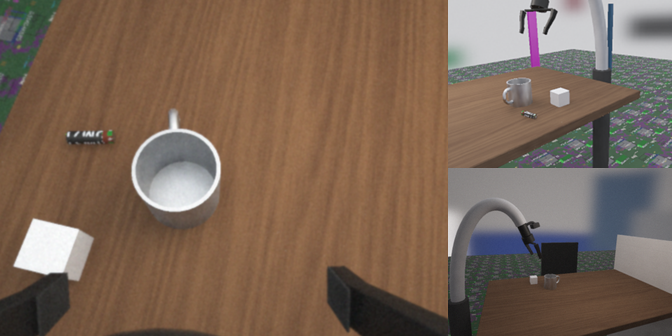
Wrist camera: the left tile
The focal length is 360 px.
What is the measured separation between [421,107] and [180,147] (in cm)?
29.3

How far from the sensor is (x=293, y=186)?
39.1cm

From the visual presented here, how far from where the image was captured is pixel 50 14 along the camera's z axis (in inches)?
54.21

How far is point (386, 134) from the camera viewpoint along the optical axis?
0.417 meters

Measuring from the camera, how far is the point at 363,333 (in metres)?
0.118

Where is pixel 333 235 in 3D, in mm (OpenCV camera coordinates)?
(114, 70, 373)

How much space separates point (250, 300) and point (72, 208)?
0.207 meters

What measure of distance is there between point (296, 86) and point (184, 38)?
15.4 centimetres

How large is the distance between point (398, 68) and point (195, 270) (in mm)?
346

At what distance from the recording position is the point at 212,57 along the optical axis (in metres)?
0.450

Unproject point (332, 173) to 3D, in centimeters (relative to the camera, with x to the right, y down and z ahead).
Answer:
(12.0, 0.6, 39.8)

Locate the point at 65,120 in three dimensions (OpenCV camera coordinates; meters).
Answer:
(-0.181, -0.054, 0.414)

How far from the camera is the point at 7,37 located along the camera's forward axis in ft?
4.379

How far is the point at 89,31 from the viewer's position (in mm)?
460

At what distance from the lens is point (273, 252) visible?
365 mm

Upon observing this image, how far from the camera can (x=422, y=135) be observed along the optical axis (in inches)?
16.43

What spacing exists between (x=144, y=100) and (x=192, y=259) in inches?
7.59

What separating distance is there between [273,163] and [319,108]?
0.091 metres
